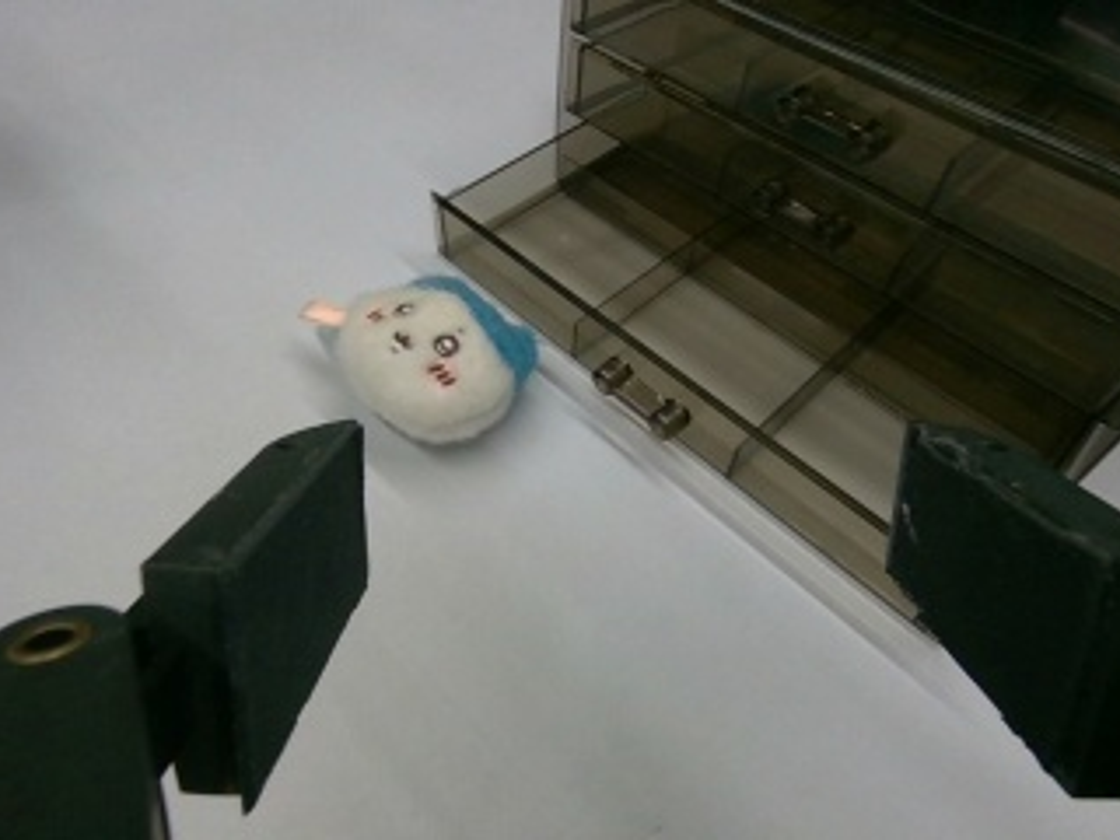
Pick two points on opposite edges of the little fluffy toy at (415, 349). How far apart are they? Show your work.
Actual size ≈ 5.0 cm
Edge pixels: (365, 400), (474, 291)
Size in the image = √((474 − 365)² + (400 − 291)²) = 154 px
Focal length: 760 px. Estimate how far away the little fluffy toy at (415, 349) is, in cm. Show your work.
Distance from the camera = focal length × actual size / size in the image = 760 × 5.0 / 154 = 24.7 cm
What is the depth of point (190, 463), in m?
0.24
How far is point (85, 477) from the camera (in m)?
0.24
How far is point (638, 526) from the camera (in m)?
0.24
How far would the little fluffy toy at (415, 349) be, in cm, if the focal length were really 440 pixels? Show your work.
Distance from the camera = focal length × actual size / size in the image = 440 × 5.0 / 154 = 14.3 cm
